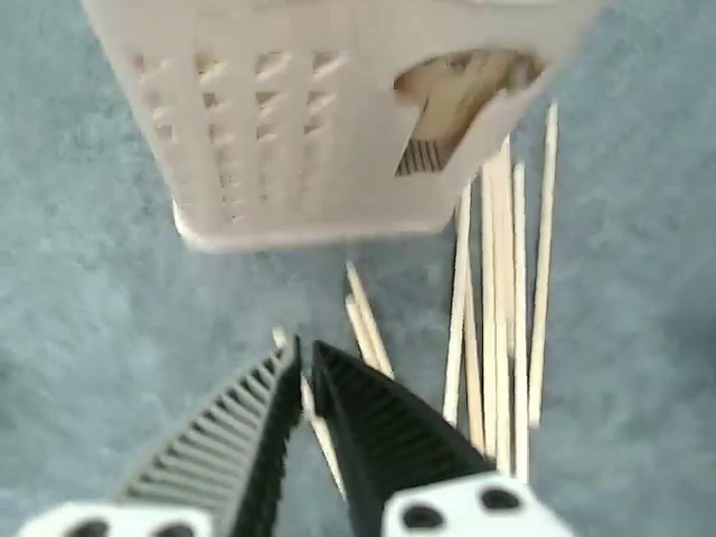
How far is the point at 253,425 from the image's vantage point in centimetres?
9.3

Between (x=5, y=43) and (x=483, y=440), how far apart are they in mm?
315

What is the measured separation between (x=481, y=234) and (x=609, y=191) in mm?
79

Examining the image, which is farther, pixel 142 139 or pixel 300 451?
pixel 142 139

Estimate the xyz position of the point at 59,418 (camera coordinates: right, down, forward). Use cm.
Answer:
(-12.1, 6.0, 20.6)

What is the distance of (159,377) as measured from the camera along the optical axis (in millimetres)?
216

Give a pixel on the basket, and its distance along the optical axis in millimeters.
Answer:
(281,134), 161 millimeters

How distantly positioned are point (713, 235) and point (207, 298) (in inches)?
10.37

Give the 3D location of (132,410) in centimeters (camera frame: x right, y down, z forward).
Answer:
(-9.3, 5.8, 21.0)

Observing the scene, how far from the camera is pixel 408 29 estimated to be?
12.5 cm

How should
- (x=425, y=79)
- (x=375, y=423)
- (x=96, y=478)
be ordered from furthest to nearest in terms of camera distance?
(x=96, y=478) → (x=425, y=79) → (x=375, y=423)

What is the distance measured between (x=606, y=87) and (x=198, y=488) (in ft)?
1.022

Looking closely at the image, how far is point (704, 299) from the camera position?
25.7cm

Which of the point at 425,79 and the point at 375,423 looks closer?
the point at 375,423

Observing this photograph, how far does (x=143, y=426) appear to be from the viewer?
208 mm

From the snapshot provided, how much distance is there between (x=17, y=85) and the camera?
258 millimetres

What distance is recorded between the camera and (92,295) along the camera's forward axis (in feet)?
0.737

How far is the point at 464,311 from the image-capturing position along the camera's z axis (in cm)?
23.6
